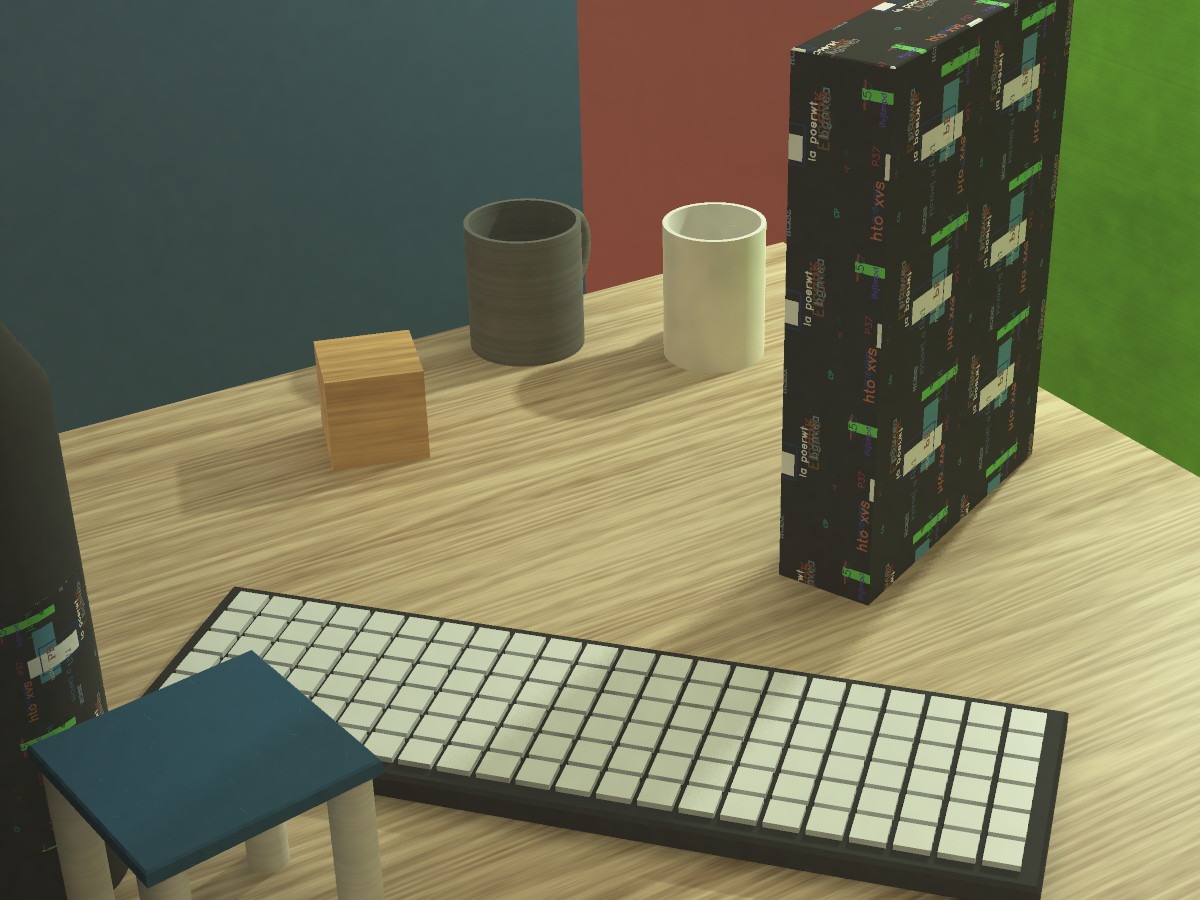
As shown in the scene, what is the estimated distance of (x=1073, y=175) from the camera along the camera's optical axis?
157.7 cm

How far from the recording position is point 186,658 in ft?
3.21

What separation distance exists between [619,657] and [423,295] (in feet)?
2.58

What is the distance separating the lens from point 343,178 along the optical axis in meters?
1.62

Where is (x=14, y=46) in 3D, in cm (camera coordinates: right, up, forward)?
(-42.7, 29.5, 144.0)

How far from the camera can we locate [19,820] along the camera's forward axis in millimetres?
807

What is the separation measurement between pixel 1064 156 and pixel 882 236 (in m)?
0.70

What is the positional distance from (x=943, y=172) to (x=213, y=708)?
438 millimetres

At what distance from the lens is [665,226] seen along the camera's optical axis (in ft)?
4.13

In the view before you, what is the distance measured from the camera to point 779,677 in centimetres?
95.3

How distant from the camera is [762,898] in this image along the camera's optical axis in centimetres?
84.2

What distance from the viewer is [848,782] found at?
884mm

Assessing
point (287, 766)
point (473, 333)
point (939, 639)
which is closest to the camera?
point (287, 766)

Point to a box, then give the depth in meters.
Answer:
[914,275], 0.972 meters

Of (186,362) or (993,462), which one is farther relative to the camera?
(186,362)

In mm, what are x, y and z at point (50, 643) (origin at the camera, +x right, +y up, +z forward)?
(-219, -77, 785)

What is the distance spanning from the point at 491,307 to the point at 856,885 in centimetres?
54.6

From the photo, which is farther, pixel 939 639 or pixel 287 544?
pixel 287 544

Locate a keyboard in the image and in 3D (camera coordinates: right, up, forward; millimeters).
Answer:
[669,744], at (32, -136, 909)
